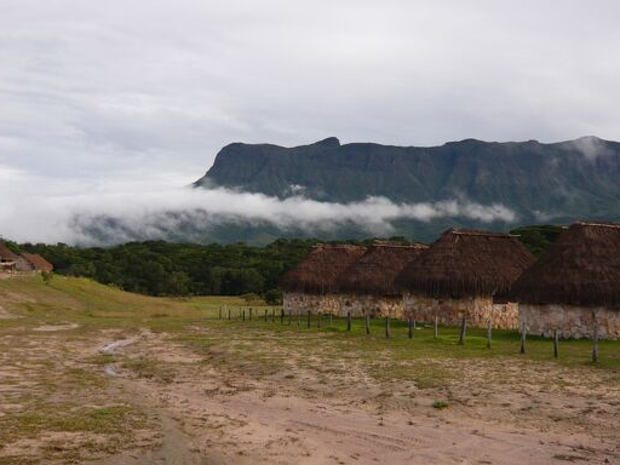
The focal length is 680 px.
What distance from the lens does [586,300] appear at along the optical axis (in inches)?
1018

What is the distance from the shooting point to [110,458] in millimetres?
10400

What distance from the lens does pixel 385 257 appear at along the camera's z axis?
41.7 m

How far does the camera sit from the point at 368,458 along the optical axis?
10.2m

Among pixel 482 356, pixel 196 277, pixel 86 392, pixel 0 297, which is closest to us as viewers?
pixel 86 392

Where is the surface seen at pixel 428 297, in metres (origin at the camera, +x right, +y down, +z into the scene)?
(5.90, 3.24, 33.70)

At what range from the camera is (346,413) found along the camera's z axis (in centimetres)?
1337

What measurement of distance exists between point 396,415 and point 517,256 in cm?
2454

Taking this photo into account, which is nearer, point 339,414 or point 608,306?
point 339,414

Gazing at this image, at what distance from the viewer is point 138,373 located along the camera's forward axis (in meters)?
19.6

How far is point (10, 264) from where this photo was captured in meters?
70.5

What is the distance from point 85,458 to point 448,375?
9365mm

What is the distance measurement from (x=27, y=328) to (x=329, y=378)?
22281 mm

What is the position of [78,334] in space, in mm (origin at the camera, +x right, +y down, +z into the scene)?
(-10756, 4752, 32226)

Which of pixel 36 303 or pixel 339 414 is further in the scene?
pixel 36 303

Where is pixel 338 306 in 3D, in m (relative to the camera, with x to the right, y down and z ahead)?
(1.83, 4.76, 43.41)

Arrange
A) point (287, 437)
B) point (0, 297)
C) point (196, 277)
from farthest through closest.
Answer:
point (196, 277) → point (0, 297) → point (287, 437)

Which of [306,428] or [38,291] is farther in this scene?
[38,291]

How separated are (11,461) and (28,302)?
40.2 metres

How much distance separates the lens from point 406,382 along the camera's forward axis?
16.2m

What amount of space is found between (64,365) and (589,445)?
52.1 feet

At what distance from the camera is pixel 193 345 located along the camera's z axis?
86.9ft

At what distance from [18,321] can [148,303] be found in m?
18.7
